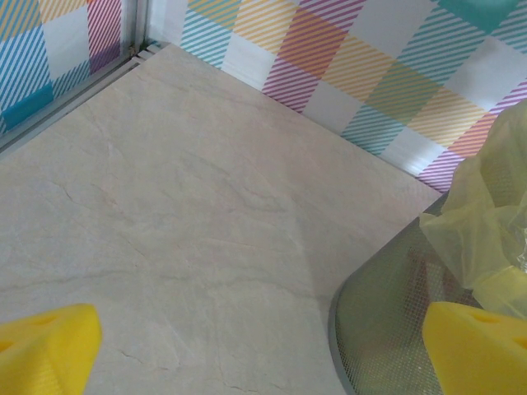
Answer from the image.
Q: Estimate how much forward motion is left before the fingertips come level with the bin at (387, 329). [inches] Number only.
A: 5.7
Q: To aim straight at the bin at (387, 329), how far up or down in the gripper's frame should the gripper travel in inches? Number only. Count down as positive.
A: 6.5
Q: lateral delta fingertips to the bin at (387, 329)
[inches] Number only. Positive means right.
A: 4.6
